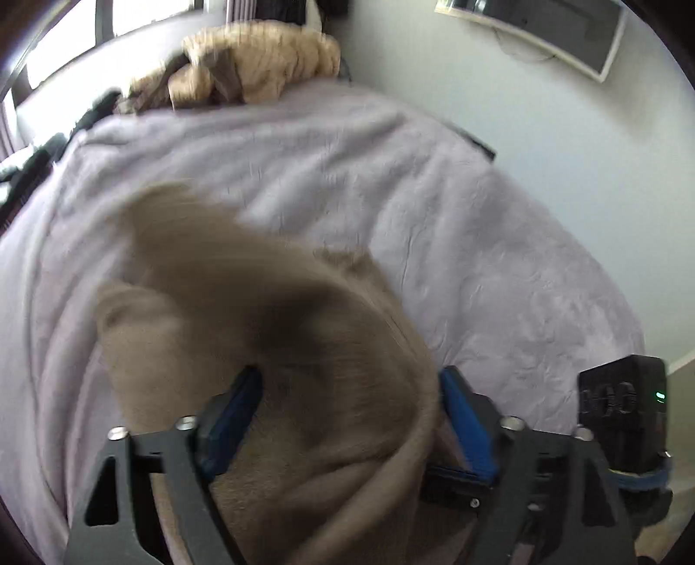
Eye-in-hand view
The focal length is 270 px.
<question>Is pixel (x=339, y=247) less than 0.55 m from the camera?
a. Yes b. No</question>
<answer>a</answer>
<question>Estimate how far pixel (x=339, y=247) lies from pixel (x=498, y=388) in the physical scene.
a. 0.320 m b. 0.558 m c. 0.184 m</question>
<answer>c</answer>
<question>Roughly how far is pixel (x=297, y=501) from pixel (x=166, y=104) in the actual scene?
a. 1.109 m b. 0.691 m c. 0.431 m d. 0.269 m</question>
<answer>b</answer>
<question>Depth of pixel (x=166, y=104) from the viewer?
a. 0.213 m b. 0.362 m</question>
<answer>b</answer>
<question>is pixel (x=498, y=388) nearer to camera compared to pixel (x=297, y=501)
a. Yes b. No</question>
<answer>b</answer>
<question>how far away is pixel (x=286, y=441) from the camera in this shot
a. 0.133 m b. 0.280 m</question>
<answer>a</answer>
